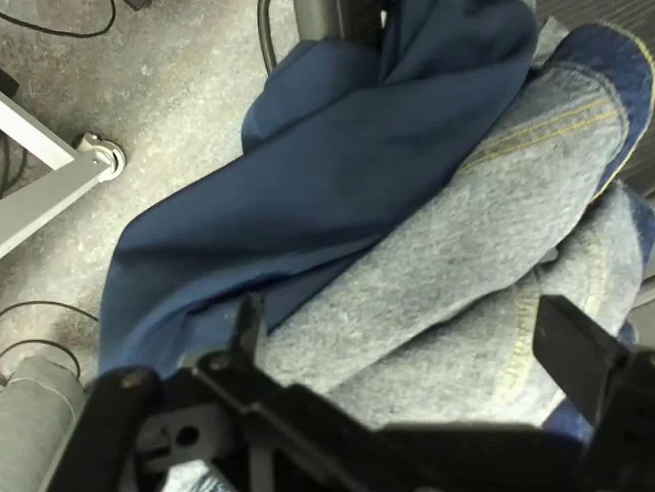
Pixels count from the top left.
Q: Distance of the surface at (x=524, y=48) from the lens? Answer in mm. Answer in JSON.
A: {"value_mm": 246}
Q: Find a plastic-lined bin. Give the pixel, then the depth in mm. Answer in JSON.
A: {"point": null, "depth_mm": null}
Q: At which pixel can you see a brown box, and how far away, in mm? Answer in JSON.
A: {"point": null, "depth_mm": null}
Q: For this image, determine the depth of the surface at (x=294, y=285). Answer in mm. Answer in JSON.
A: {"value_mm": 219}
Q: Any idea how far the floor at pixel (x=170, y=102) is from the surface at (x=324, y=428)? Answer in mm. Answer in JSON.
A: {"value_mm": 1167}
